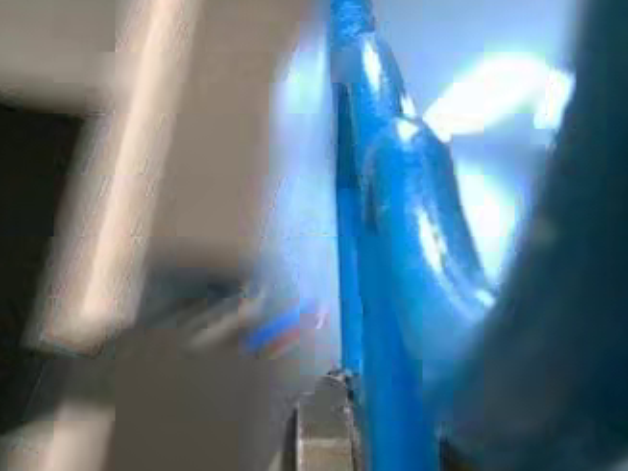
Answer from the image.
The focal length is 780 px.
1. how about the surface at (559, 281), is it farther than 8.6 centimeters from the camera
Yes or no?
No
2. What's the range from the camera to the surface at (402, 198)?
8.5 centimeters
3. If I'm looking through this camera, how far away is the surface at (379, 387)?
7.5 centimeters
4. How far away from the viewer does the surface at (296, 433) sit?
7.6 centimeters
